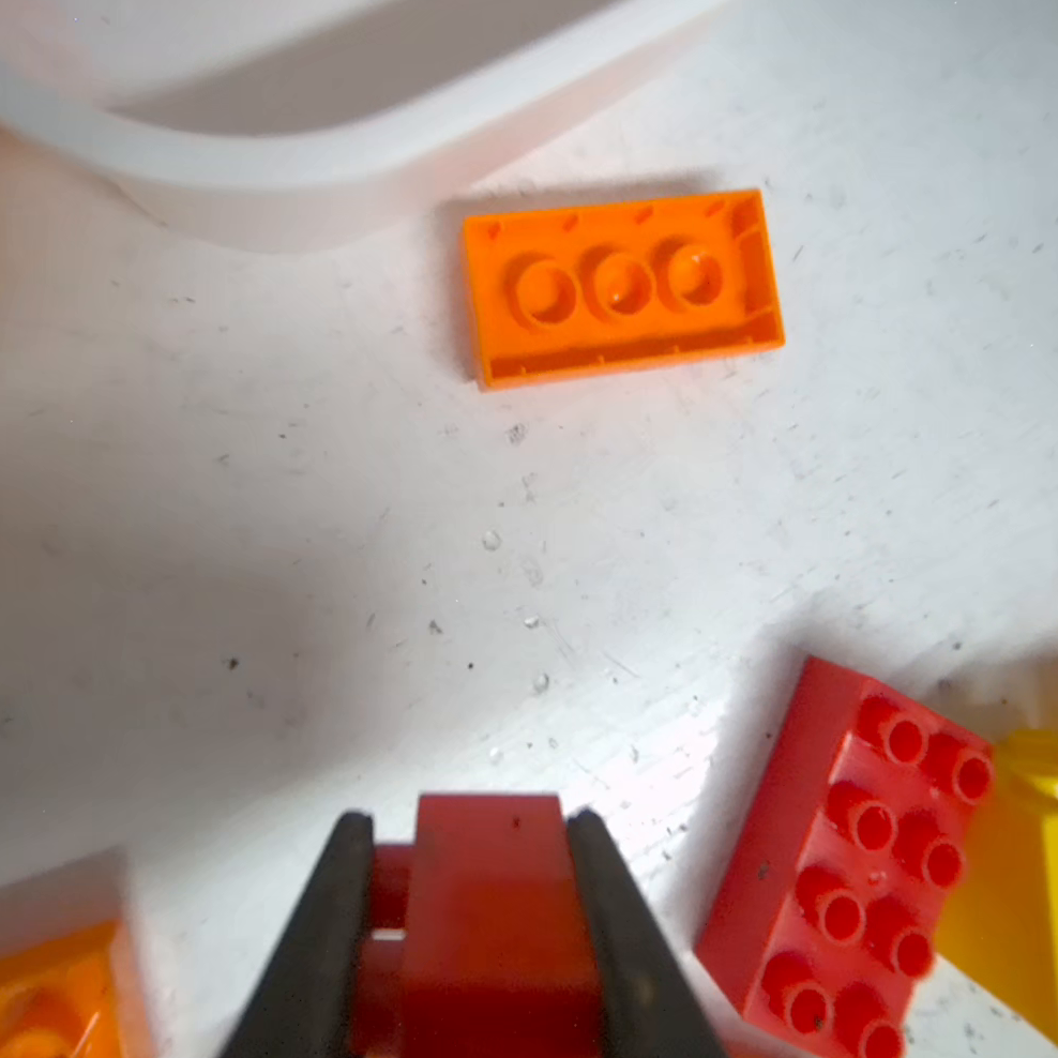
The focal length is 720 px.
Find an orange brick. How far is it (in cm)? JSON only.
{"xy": [644, 283], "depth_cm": 15.0}
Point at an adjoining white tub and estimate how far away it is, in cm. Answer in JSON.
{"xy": [293, 74], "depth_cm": 14.8}
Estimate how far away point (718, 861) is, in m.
0.153
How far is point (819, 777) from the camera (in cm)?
14.1
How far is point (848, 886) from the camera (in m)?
0.136
